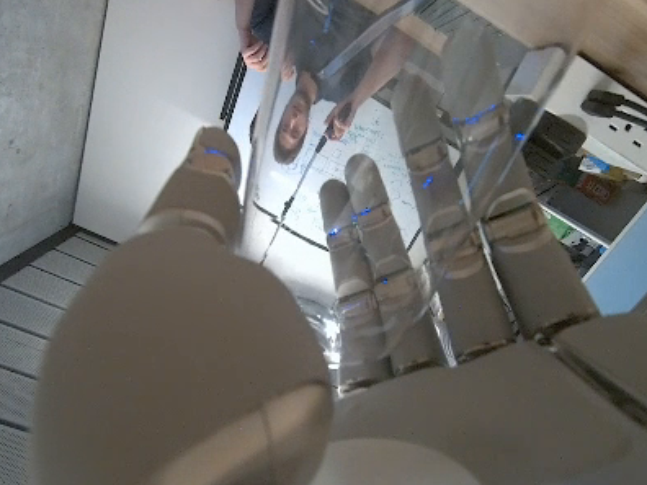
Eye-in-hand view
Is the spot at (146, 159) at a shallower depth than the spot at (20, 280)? Nope.
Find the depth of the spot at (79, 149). Approximately 2.16 meters.
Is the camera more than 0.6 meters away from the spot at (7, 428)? Yep.
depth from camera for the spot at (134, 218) Approximately 2.34 meters.
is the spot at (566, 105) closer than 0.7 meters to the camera Yep.
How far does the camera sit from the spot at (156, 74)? Approximately 2.06 meters.
